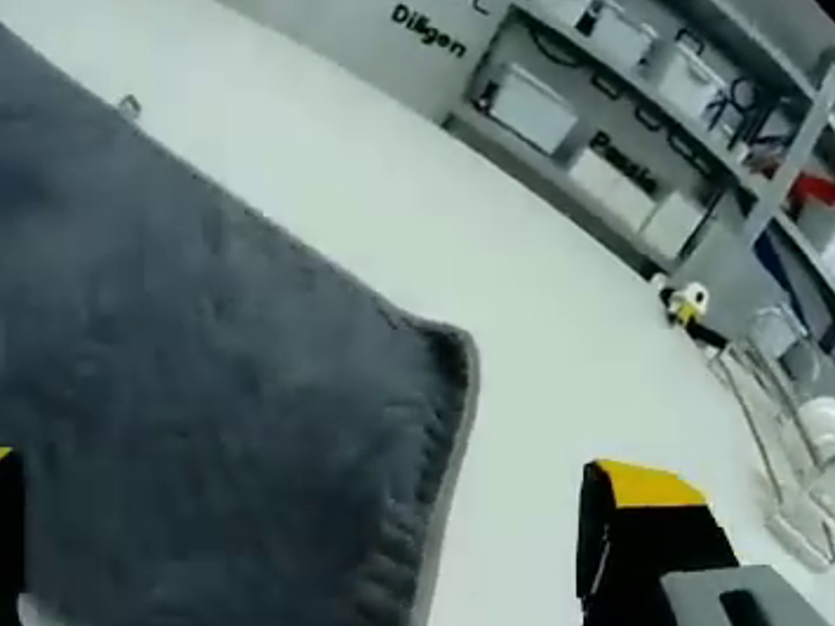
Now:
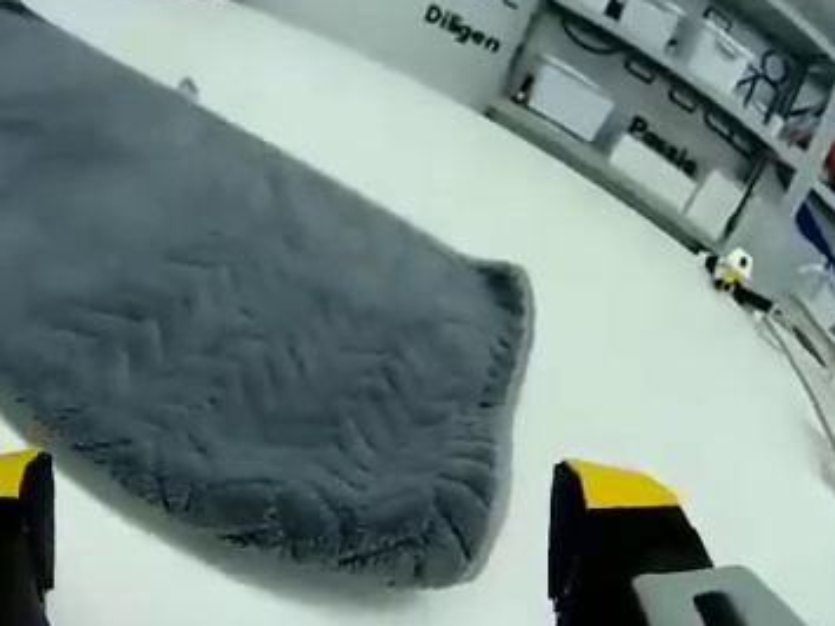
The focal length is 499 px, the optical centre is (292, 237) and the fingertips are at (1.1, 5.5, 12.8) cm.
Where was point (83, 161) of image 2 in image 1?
[8, 203]
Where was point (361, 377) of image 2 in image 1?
[285, 475]
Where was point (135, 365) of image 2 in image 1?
[45, 467]
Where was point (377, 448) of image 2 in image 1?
[296, 556]
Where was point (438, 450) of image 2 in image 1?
[359, 562]
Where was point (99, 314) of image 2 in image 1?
[10, 402]
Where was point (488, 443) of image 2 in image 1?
[416, 544]
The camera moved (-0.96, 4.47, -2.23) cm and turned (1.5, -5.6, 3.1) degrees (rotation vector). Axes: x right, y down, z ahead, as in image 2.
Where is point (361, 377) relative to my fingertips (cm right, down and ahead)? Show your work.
In image 1: (285, 475)
Lens distortion: too large to triangulate
Depth ≈ 22.1 cm
Right of the camera ≈ 3.2 cm
Down from the camera ≈ 6.4 cm
From the fingertips = (right, down, depth) − fingertips = (3.2, 6.4, 22.1) − (1.1, 5.5, 12.8) = (2.1, 0.9, 9.3) cm
Would the fingertips close on that exact spot? no
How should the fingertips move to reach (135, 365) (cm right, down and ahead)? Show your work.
In image 1: (45, 467)
Lens distortion: too large to triangulate
Depth ≈ 18.3 cm
Right of the camera ≈ -6.1 cm
Down from the camera ≈ 5.0 cm
From the fingertips = (right, down, depth) − fingertips = (-6.1, 5.0, 18.3) − (1.1, 5.5, 12.8) = (-7.2, -0.5, 5.5) cm
Would the fingertips close on that exact spot? no
